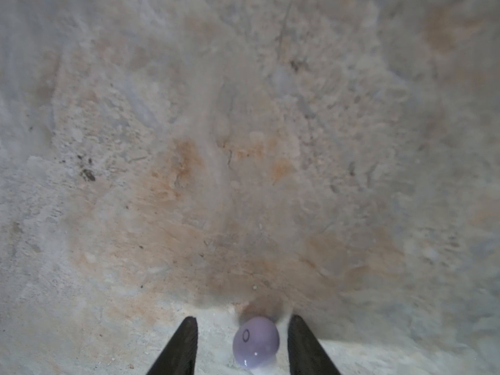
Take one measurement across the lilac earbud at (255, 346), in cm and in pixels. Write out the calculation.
Real span ≈ 1.8 cm
Edges: (232, 343), (278, 350)
Span in pixels = √((278 - 232)² + (350 - 343)²) = 47 px
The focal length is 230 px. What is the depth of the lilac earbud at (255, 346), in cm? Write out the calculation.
Distance = focal length × real span / span in pixels = 230 × 1.8 / 47 = 8.8 cm
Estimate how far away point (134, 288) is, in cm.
11.1
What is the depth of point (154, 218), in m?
0.095
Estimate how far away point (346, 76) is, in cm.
6.3
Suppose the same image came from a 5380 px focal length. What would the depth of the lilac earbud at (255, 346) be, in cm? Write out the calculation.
Distance = focal length × real span / span in pixels = 5380 × 1.8 / 47 = 206.0 cm
